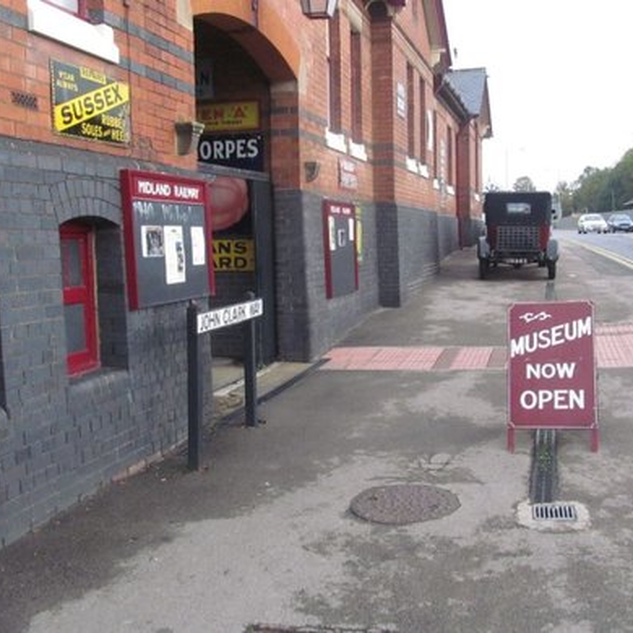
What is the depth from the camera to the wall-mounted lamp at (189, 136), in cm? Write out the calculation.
Edges: (188, 120), (188, 155)
True span parallel to the image plane ≈ 28.7 cm
Span in pixels = 155 - 120 = 35 px
Focal length ≈ 840 px
Distance from the camera = focal length * true span / span in pixels = 840 * 28.7 / 35 = 688.8 cm
